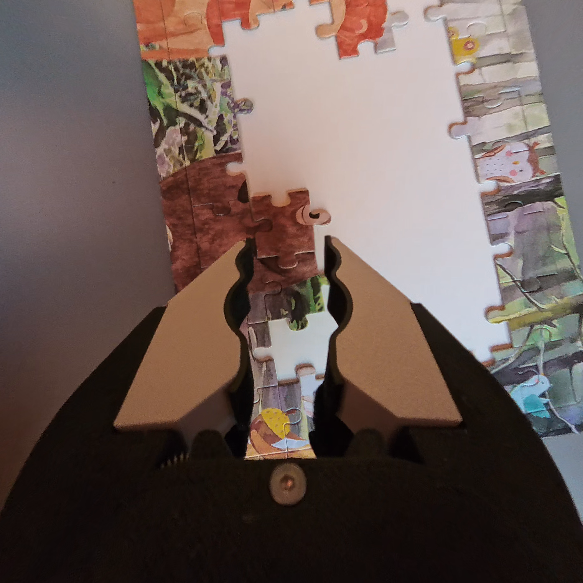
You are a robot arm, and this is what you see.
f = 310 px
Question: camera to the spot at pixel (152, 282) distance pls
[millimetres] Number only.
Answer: 170

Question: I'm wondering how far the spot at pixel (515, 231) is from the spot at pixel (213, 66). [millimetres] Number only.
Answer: 189

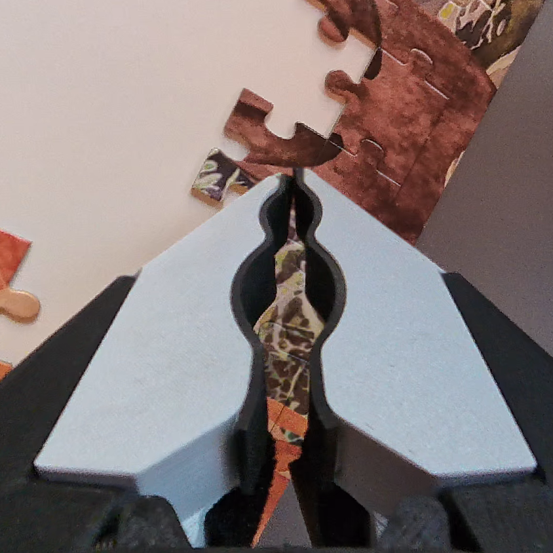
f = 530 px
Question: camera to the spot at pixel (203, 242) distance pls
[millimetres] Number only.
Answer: 105

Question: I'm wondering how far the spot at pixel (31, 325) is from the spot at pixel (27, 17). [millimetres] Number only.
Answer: 84

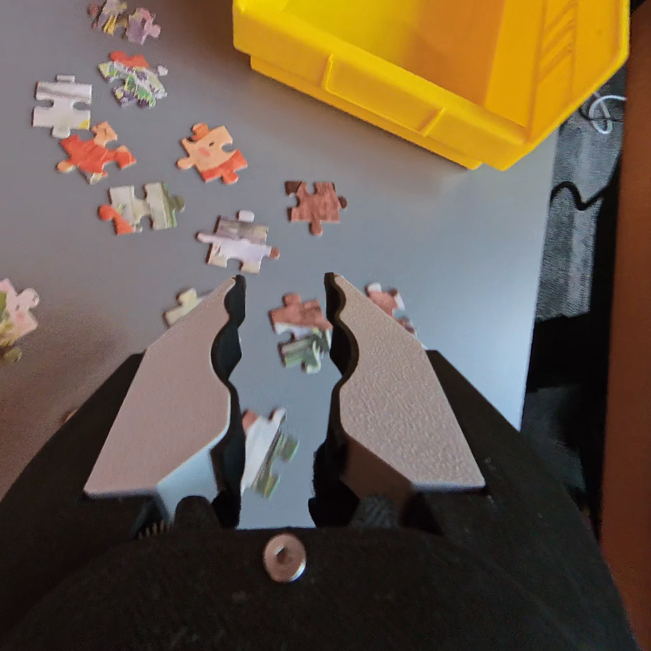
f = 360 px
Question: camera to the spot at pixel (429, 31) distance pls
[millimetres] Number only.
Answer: 313

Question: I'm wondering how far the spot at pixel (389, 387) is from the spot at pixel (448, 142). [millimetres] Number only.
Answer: 227

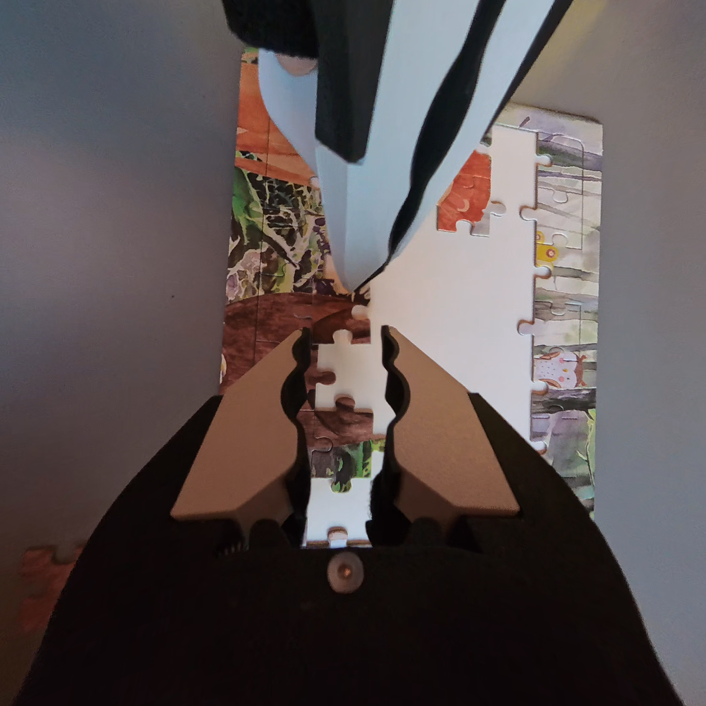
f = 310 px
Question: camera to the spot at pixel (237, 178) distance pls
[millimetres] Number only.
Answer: 158

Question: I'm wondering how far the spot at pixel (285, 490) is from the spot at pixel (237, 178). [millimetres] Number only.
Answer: 155

